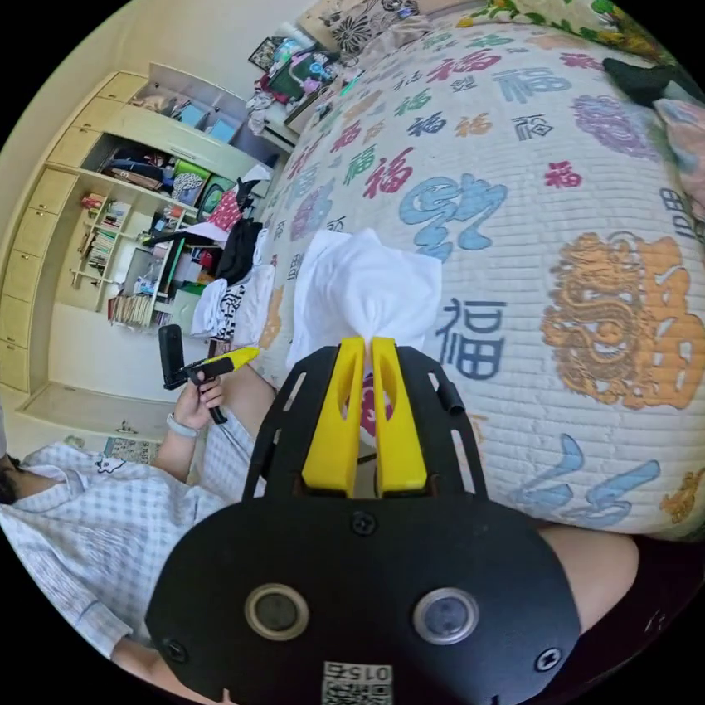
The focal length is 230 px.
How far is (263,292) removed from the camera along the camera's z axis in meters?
0.544

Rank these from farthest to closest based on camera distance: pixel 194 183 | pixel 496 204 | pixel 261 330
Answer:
1. pixel 194 183
2. pixel 261 330
3. pixel 496 204

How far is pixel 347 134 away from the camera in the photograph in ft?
1.550

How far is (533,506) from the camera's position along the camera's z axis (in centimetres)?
13.9

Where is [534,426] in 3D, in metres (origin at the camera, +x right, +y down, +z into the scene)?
(0.148, 0.063, 0.150)

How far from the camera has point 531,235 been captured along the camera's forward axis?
0.167 m

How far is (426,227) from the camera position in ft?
0.829

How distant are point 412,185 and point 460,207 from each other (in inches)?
3.83

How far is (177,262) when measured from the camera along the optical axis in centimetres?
168.5

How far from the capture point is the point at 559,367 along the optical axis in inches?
5.64

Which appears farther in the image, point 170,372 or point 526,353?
point 170,372

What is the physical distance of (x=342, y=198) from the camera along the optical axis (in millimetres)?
402

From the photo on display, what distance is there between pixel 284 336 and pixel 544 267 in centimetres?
43.2

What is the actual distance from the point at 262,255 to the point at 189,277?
182.5 cm

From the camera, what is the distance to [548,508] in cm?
12.9

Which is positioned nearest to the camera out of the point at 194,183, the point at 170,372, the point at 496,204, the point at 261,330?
the point at 496,204

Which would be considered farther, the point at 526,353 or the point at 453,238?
the point at 453,238

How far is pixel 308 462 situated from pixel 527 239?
253mm

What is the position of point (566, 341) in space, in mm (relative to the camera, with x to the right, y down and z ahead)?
(174, -8, 141)

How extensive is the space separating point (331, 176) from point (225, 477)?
0.664m

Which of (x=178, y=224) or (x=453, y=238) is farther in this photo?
(x=178, y=224)

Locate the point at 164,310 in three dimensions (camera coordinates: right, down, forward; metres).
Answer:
(-1.652, -0.348, 1.659)

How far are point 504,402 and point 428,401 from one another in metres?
0.141
